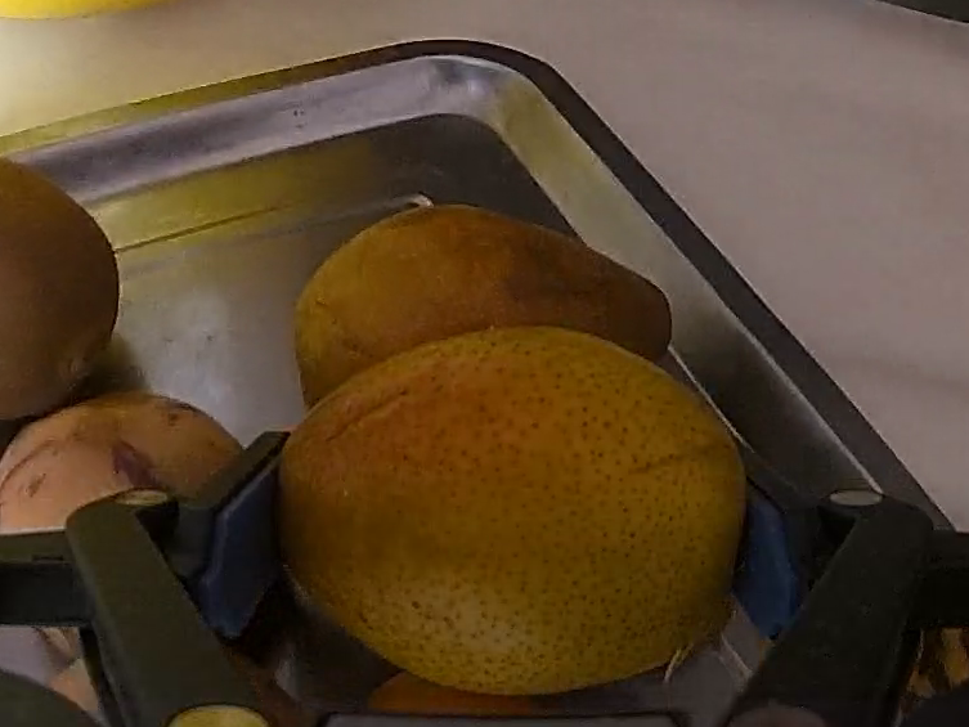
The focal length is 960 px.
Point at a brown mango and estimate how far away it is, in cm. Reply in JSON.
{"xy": [478, 278], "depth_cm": 16.8}
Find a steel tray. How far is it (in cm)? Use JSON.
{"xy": [490, 85], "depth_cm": 28.1}
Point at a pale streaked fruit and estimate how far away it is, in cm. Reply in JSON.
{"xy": [111, 458], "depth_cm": 13.7}
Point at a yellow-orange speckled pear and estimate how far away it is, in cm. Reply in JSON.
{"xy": [512, 510], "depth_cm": 10.7}
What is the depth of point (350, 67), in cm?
27.7
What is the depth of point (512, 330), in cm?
12.6
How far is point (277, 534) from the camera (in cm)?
12.0
